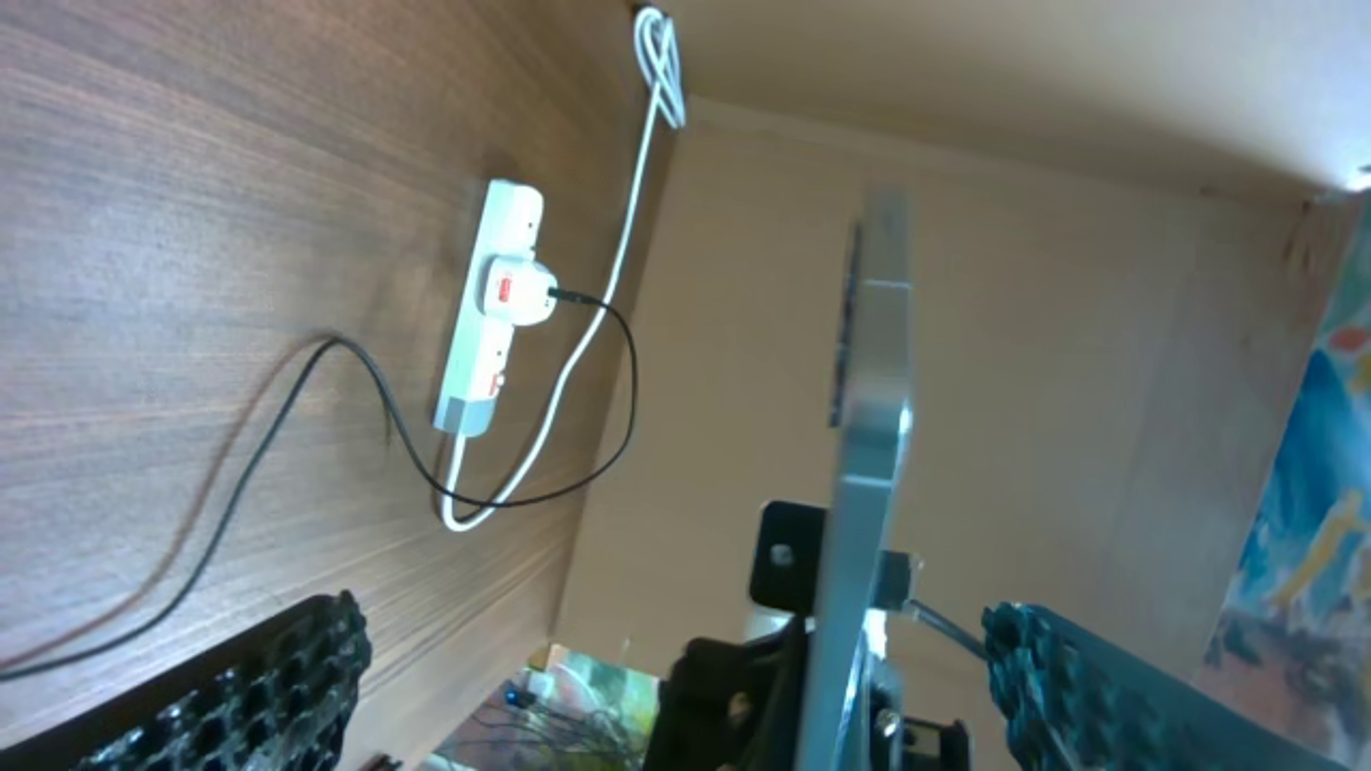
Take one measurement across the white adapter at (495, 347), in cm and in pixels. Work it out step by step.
Physical size ≈ 20.6 cm
Opposite edges: (475, 436), (533, 188)
Size in pixels = √((533 - 475)² + (436 - 188)²) = 255 px
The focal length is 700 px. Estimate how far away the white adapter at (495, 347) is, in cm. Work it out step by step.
Depth = focal length × physical size / size in pixels = 700 × 20.6 / 255 = 56.5 cm
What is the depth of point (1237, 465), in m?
0.778
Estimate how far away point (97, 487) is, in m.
0.303
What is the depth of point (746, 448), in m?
0.910
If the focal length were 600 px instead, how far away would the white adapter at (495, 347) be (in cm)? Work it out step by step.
Depth = focal length × physical size / size in pixels = 600 × 20.6 / 255 = 48.5 cm
